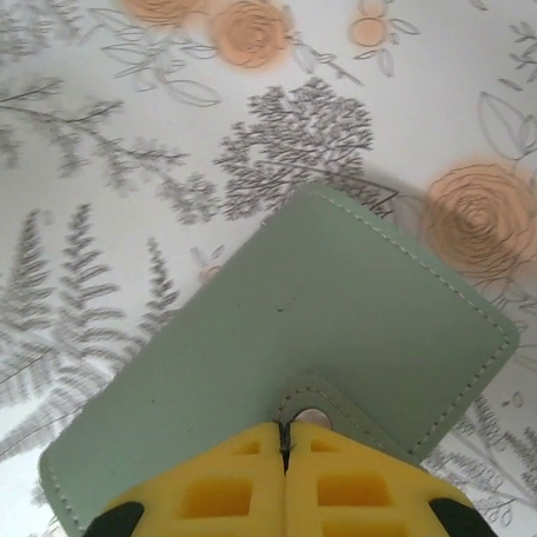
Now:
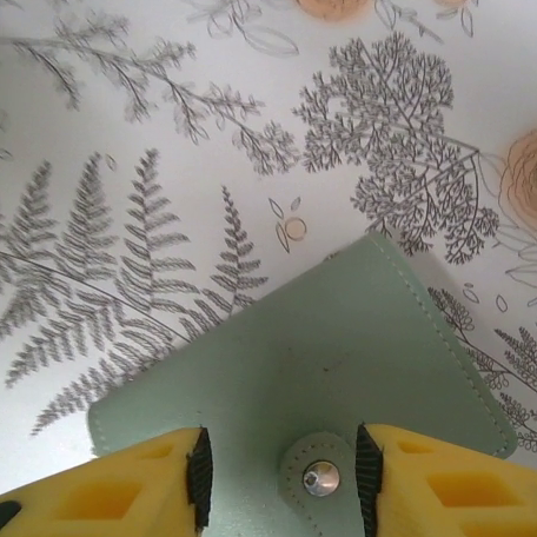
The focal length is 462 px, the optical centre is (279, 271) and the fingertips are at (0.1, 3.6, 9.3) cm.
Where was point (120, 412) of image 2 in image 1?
[66, 452]
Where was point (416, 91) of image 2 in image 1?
[334, 135]
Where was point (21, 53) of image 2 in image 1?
out of view
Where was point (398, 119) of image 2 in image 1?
[317, 164]
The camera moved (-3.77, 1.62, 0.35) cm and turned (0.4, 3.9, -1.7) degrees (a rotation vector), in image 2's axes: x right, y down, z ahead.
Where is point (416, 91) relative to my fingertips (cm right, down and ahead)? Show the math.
Same point in image 1: (334, 135)
Lens distortion: small
With the camera's turn undone = (334, 135) rotated by (-0.4, -3.9, 1.7) degrees = (306, 141)
Parallax in x = 306 − 416 = -110 px
Pixels from centre = 306 − 279 = 27 px
Depth = (focal length × move right − pixels from centre × move ahead) ÷ parallax = (462 × (-3.77) − 27 × 0.35) ÷ (-110) = (-1741.74 − 9.45) ÷ (-110) = -1751.19 ÷ (-110) = 15.9 cm
Right of the camera = (x − centre x) × depth ÷ focal length = (416 − 279) × 15.9 ÷ 462 = 4.7 cm
Down from the camera = (y − centre y) × depth ÷ focal length = (91 − 271) × 15.9 ÷ 462 = -6.2 cm
From the fingertips = (right, down, depth) − fingertips = (4.7, -6.2, 15.9) − (0.1, 3.6, 9.3) = (4.6, -9.8, 6.6) cm
Is that point where the fingertips would close? no
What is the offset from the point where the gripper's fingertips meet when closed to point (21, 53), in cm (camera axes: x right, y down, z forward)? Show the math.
Same point in image 1: out of view, so can't triangulate
Estimated depth ≈ 16.4 cm
Right of the camera ≈ -9.3 cm
Down from the camera ≈ -7.9 cm
From the fingertips = (right, down, depth) − fingertips = (-9.3, -7.9, 16.4) − (0.1, 3.6, 9.3) = (-9.4, -11.5, 7.1) cm
Is that point where the fingertips would close? no
